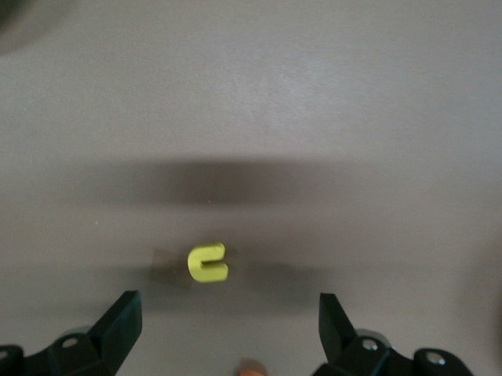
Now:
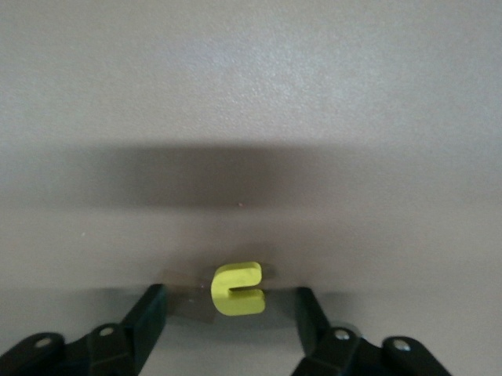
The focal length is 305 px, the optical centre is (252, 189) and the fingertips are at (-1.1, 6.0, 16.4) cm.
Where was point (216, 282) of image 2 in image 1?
[191, 256]
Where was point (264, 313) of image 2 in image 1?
[228, 281]
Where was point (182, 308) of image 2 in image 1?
[168, 277]
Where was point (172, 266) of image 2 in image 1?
[159, 246]
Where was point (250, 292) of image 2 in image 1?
[216, 264]
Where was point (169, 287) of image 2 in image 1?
[156, 260]
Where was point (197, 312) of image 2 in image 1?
[179, 280]
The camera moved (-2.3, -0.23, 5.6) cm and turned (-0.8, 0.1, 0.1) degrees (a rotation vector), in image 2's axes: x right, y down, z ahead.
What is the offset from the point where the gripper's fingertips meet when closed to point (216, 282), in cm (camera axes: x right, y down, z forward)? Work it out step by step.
Same point in image 1: (191, 256)
Lens distortion: small
With the camera's turn undone = (191, 256) rotated by (0.8, -0.1, -0.1) degrees = (191, 252)
Shift in y = 252 − 282 = -30 px
Pixels from centre = 252 − 189 = 63 px
Depth = (focal length × move down − pixels from centre × move ahead) / shift = (305 × (-0.23) − 63 × 5.6) / (-30) = (-70.15 − 352.8) / (-30) = -422.95 / (-30) = 14.1 cm
Right of the camera = (x − centre x) × depth / focal length = (216 − 252) × 14.1 / 305 = -1.7 cm
Down from the camera = (y − centre y) × depth / focal length = (282 − 189) × 14.1 / 305 = 4.3 cm
From the fingertips = (right, down, depth) − fingertips = (-1.7, 4.3, 14.1) − (-1.1, 6.0, 16.4) = (-0.6, -1.7, -2.3) cm
Between the fingers? no
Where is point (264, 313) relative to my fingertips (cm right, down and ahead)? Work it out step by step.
Same point in image 1: (228, 281)
Lens distortion: small
With the camera's turn undone = (228, 281) rotated by (0.8, -0.1, -0.1) degrees = (228, 276)
Shift in y = 276 − 313 = -37 px
Pixels from centre = 276 − 189 = 87 px
Depth = (focal length × move down − pixels from centre × move ahead) / shift = (305 × (-0.23) − 87 × 5.6) / (-37) = (-70.15 − 487.2) / (-37) = -557.35 / (-37) = 15.1 cm
Right of the camera = (x − centre x) × depth / focal length = (264 − 252) × 15.1 / 305 = 0.6 cm
Down from the camera = (y − centre y) × depth / focal length = (313 − 189) × 15.1 / 305 = 6.1 cm
From the fingertips = (right, down, depth) − fingertips = (0.6, 6.1, 15.1) − (-1.1, 6.0, 16.4) = (1.7, 0.1, -1.3) cm
Between the fingers? yes
